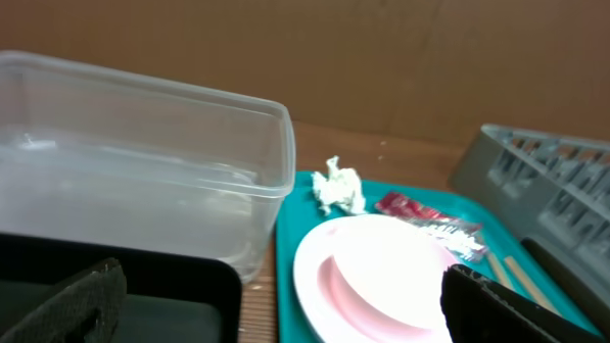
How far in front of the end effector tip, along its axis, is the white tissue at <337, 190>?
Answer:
277 millimetres
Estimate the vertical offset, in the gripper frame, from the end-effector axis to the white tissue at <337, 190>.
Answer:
139 millimetres down
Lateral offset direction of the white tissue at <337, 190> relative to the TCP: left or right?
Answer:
Right
